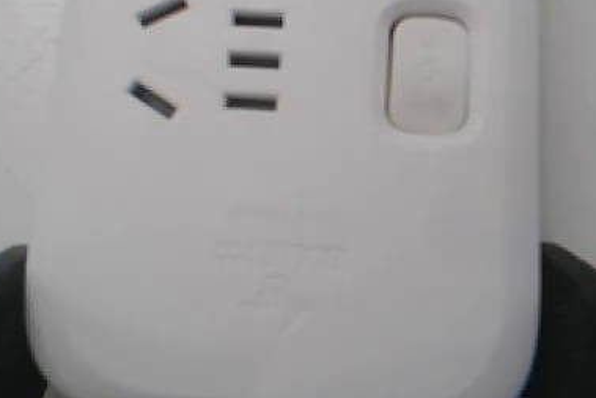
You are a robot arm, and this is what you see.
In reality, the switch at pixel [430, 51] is 11 millimetres wide.
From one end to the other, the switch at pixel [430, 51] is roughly 17 millimetres.
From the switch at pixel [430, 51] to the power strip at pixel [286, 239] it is 34 millimetres.
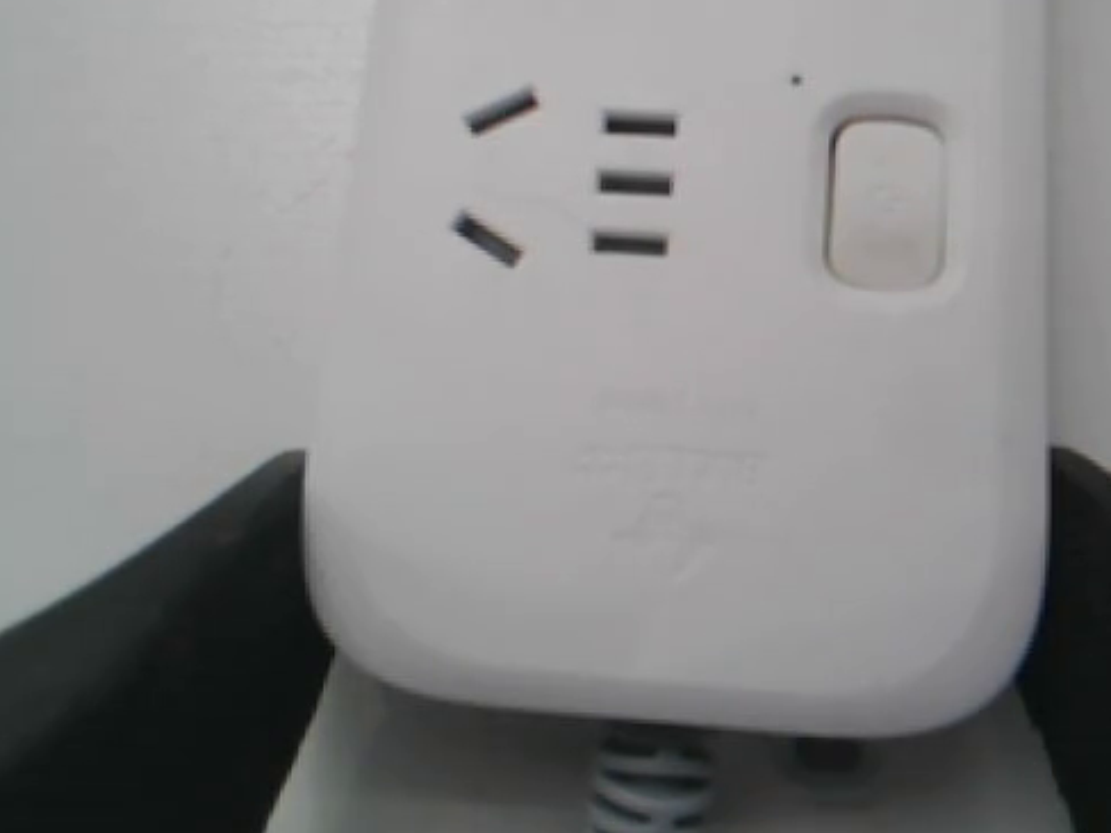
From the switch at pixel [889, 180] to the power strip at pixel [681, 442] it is 33 millimetres.
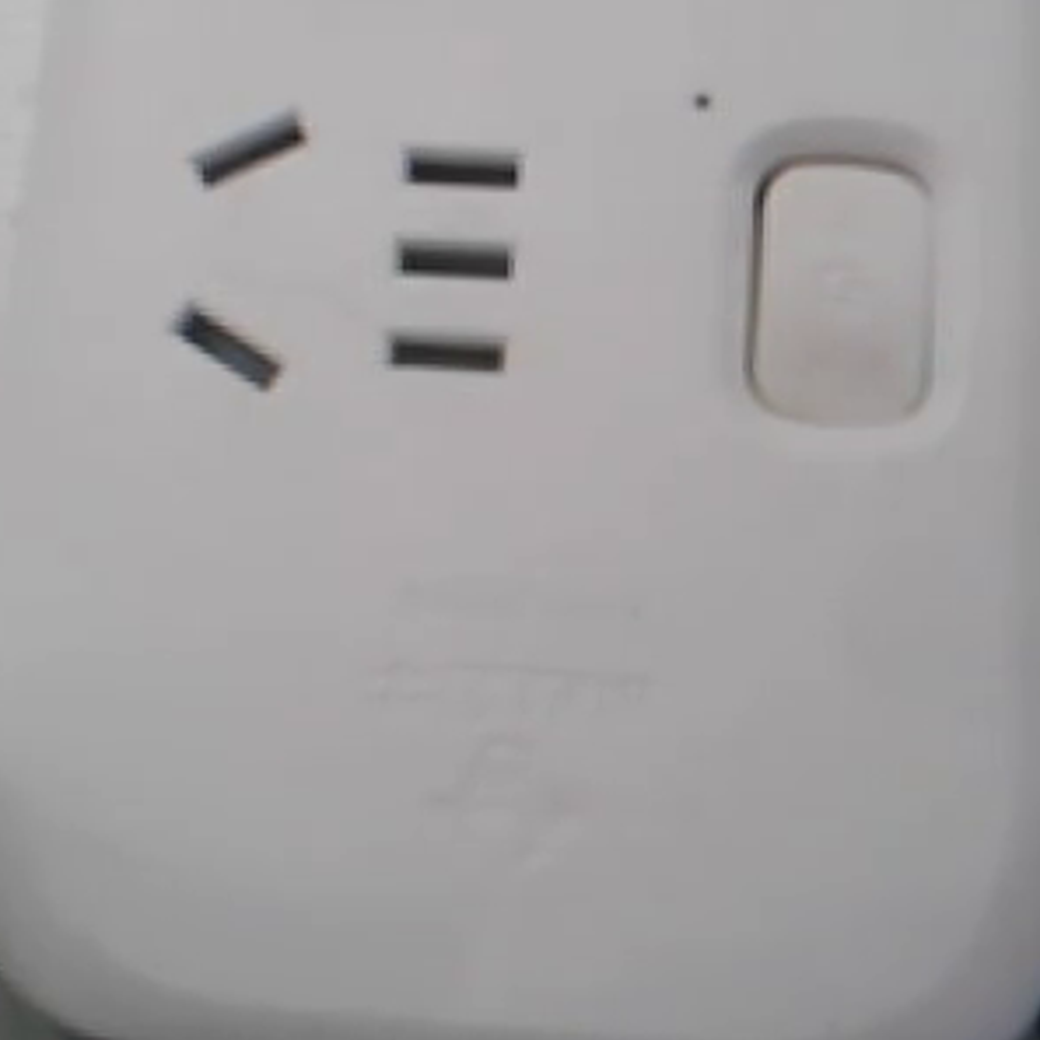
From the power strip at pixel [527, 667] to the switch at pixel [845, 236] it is 35 millimetres.
